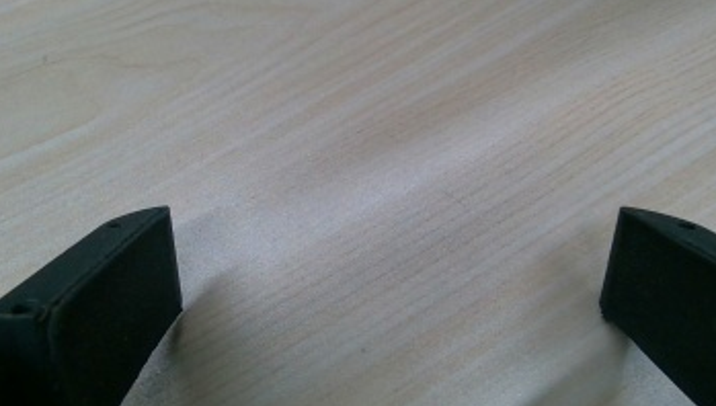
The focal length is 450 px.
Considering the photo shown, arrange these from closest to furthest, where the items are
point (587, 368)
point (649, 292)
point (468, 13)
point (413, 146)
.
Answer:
point (649, 292) → point (587, 368) → point (413, 146) → point (468, 13)

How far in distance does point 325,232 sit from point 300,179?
0.016 m

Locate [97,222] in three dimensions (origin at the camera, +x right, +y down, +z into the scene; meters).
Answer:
(-0.066, 0.005, 0.111)

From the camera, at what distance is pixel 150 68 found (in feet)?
0.437

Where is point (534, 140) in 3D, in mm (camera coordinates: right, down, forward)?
(48, -17, 121)

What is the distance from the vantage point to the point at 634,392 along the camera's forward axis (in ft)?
0.314

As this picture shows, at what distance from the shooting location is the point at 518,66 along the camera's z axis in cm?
13.2

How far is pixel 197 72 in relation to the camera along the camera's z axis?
0.433 feet

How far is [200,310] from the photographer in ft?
0.336

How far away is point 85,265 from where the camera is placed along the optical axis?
6.7 cm

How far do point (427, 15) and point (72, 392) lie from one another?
0.133m

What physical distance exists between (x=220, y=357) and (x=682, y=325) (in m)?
0.087

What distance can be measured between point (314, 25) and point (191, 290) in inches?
3.47

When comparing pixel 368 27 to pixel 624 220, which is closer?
pixel 624 220

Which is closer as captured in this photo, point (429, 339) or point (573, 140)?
point (429, 339)

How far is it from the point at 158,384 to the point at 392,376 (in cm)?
5.1

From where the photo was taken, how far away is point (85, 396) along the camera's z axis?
0.064 meters

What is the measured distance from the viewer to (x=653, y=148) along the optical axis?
0.390ft

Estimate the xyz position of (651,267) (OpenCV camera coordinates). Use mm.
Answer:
(48, 11, 73)

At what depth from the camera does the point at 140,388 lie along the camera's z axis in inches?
3.76

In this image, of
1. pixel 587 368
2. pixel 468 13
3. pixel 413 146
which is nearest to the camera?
pixel 587 368

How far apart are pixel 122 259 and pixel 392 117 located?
79 millimetres
